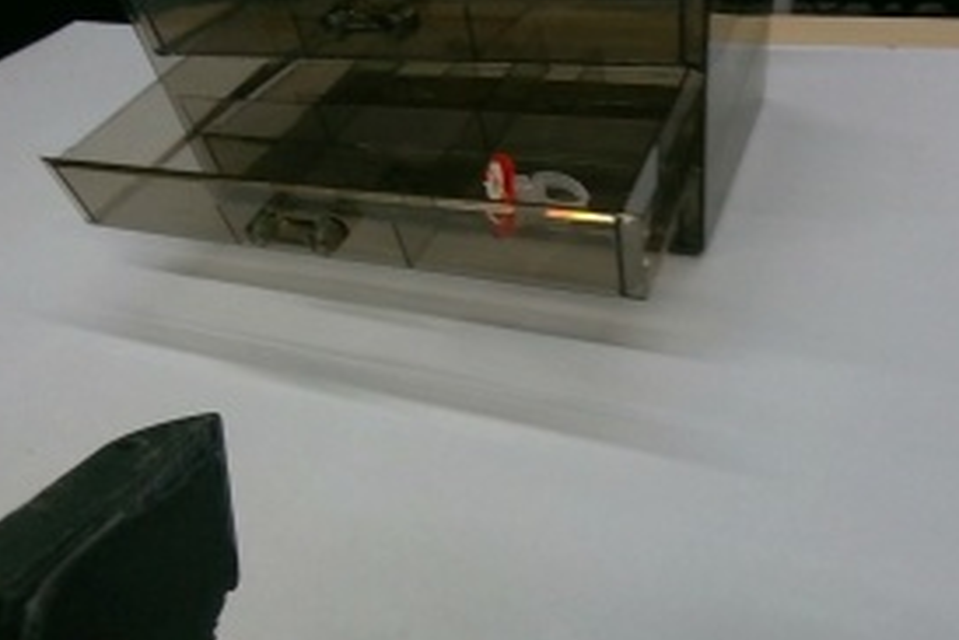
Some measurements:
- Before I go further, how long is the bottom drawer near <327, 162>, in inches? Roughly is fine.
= 9
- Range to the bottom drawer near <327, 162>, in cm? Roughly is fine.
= 31
